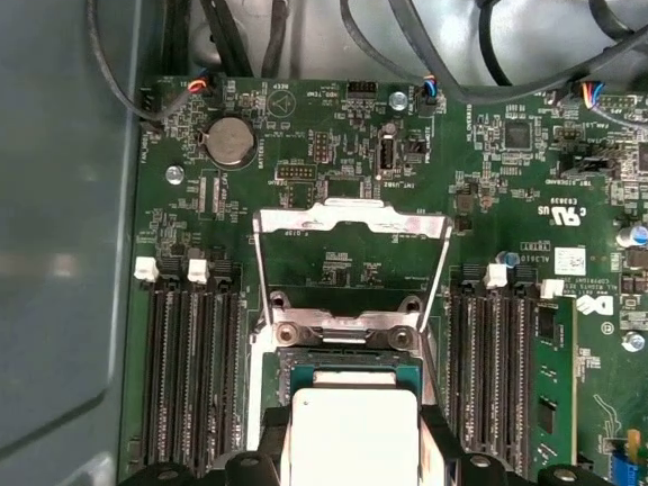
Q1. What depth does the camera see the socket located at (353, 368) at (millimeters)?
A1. 157 mm

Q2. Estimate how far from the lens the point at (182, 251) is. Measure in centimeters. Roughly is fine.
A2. 19 cm

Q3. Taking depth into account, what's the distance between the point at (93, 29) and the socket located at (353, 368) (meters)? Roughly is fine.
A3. 0.15 m

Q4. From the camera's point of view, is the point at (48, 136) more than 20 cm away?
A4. no

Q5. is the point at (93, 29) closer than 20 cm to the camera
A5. yes

